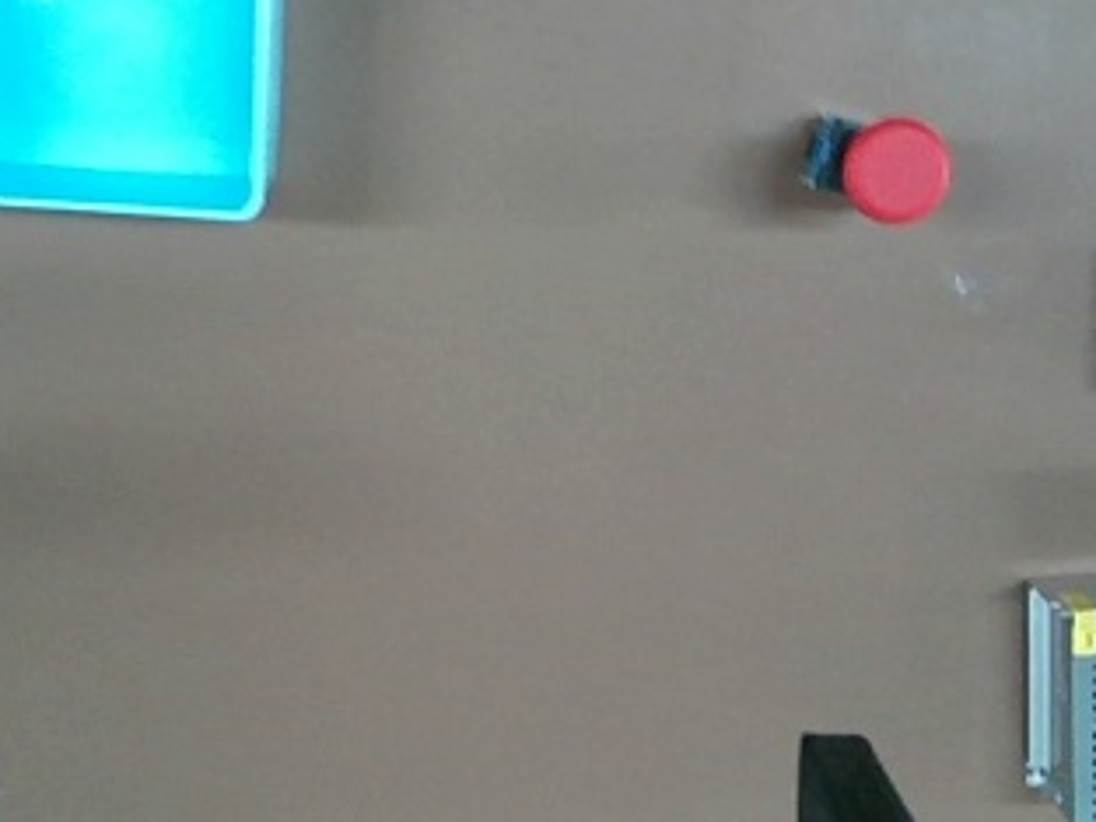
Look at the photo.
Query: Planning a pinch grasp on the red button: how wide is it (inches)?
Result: about 1.5 in
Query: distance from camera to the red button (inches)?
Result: about 19.0 in
